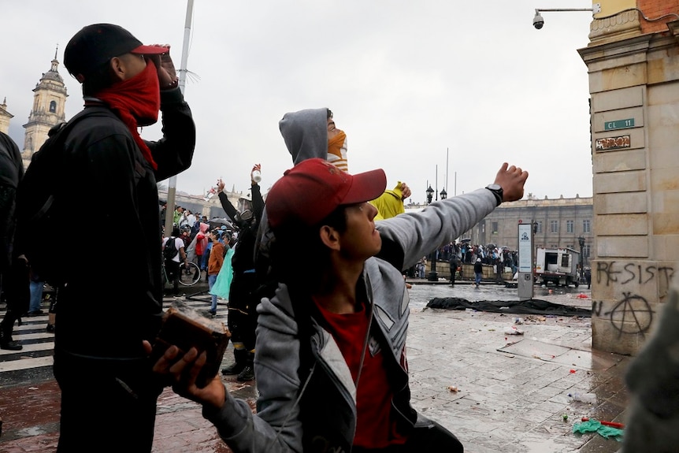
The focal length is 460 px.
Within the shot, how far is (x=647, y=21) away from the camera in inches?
285

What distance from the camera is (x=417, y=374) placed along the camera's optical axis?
559 centimetres

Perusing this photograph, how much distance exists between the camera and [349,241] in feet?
5.54

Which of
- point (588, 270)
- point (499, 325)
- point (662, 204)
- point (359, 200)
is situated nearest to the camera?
point (359, 200)

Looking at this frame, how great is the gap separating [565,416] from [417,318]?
253 inches

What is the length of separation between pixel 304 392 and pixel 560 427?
135 inches

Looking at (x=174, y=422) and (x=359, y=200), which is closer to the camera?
(x=359, y=200)

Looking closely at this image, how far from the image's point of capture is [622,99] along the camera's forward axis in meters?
7.23

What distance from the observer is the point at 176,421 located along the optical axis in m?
3.98

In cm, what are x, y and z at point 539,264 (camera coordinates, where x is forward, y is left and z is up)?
(3116, -1361, -258)

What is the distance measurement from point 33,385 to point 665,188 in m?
8.57

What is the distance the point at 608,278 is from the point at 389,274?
21.9 ft

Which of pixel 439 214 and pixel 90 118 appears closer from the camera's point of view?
pixel 90 118

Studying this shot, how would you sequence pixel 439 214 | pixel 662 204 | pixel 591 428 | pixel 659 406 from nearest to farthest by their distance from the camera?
pixel 659 406 < pixel 439 214 < pixel 591 428 < pixel 662 204

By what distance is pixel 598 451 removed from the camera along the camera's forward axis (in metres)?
3.49

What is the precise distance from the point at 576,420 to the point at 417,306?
9.71 m

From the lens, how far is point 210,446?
3.51 m

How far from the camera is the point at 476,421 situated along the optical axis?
4117 mm

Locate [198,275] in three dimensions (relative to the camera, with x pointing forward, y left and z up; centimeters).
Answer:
(1530, 471, -164)

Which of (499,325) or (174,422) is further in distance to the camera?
(499,325)

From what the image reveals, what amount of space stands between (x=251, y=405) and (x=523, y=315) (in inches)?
364

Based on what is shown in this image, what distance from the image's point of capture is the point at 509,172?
2.32 m

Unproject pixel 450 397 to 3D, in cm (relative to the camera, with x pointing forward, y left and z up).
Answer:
(476, -116, -178)
